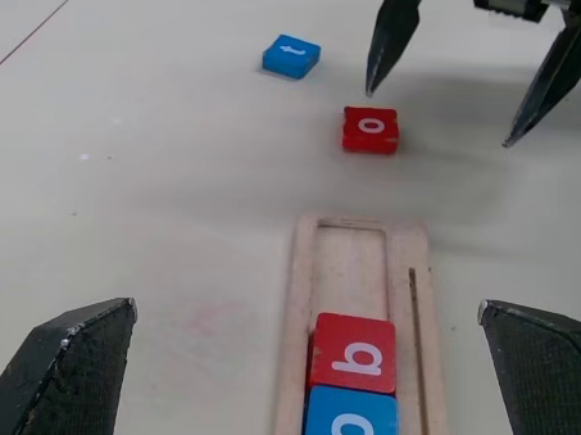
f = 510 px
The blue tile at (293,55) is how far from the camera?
It's about 31.8 cm away.
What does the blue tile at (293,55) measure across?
Probably around 3.2 cm.
